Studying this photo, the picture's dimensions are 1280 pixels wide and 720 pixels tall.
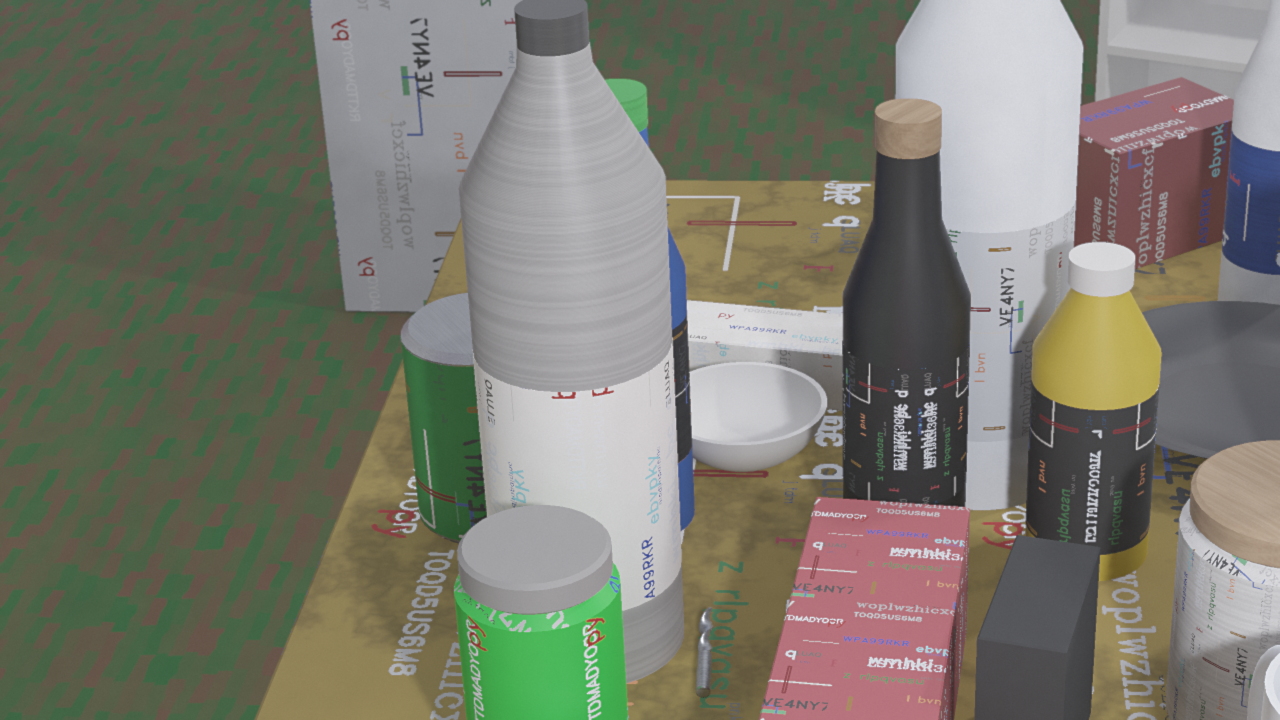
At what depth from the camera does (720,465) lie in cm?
121.0

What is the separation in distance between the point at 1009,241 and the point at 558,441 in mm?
255

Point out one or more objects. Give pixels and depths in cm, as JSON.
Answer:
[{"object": "jar", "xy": [540, 618], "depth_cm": 94.4}, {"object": "bottle", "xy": [1094, 414], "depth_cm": 108.1}]

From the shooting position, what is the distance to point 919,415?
1.092m

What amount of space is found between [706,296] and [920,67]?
345 millimetres

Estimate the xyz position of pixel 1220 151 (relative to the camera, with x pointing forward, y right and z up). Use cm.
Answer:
(141.3, 35.0, 12.6)

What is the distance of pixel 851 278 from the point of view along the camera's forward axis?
108.9 cm

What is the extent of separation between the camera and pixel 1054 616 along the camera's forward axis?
3.109 feet

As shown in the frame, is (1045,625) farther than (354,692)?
No

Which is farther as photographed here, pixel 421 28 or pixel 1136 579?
pixel 421 28

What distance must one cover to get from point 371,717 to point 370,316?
1883 millimetres

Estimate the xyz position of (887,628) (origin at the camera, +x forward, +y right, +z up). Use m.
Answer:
(0.978, 0.103, -0.112)

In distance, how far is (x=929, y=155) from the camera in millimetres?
1048

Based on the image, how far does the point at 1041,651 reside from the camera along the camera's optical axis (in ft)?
3.052

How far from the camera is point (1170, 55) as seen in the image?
2.943 m

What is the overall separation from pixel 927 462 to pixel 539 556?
234 millimetres

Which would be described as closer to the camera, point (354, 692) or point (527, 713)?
point (527, 713)

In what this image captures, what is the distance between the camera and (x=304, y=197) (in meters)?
3.242
